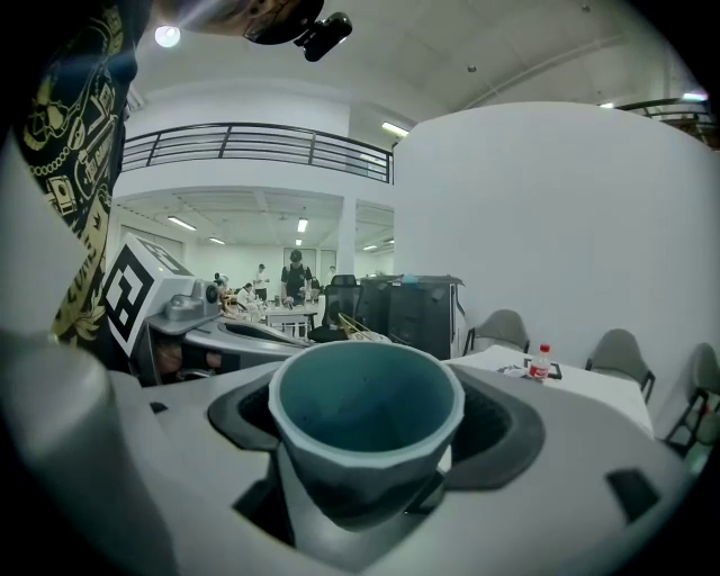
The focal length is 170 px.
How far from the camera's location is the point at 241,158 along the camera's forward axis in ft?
6.595

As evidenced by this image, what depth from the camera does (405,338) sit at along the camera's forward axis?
1.454 m

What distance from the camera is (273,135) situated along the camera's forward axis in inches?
84.98

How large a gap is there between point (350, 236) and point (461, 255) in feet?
5.631

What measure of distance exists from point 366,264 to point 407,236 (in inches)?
190.94

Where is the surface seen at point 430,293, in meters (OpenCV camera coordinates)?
(0.541, 0.075, 1.320)

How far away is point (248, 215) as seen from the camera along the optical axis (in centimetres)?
349.9

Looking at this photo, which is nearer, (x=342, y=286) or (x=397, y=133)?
(x=342, y=286)

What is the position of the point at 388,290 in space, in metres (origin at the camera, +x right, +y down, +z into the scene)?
(0.309, 0.087, 2.066)

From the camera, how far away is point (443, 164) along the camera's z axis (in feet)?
6.086

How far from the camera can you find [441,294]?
1303 mm

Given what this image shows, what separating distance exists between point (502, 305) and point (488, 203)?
101.7 centimetres

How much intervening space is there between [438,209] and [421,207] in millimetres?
361

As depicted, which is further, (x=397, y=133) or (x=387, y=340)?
(x=397, y=133)

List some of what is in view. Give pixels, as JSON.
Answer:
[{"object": "cup", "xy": [358, 477]}]

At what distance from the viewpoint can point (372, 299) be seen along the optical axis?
2.153m

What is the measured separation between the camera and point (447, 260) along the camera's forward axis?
1.937 metres

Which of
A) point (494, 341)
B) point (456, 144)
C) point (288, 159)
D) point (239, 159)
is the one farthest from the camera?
point (288, 159)
